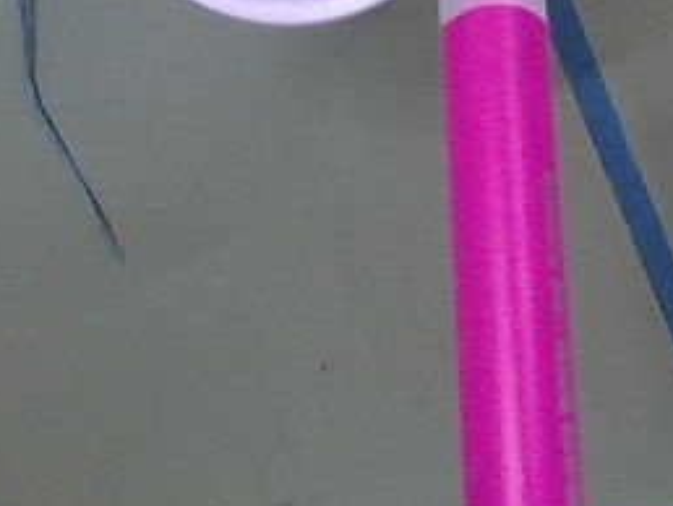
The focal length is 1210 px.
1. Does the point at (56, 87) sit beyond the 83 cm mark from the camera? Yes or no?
No
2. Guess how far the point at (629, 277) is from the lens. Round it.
Maybe 37 cm.
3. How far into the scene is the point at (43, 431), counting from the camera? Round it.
I'd estimate 40 cm.
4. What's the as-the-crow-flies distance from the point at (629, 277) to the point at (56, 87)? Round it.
roughly 18 cm
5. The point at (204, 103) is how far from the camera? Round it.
That's 37 cm.
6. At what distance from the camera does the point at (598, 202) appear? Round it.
About 36 cm from the camera.
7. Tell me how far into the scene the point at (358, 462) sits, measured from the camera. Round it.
Maybe 39 cm.
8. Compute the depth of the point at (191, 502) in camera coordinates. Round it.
Somewhere near 40 cm.
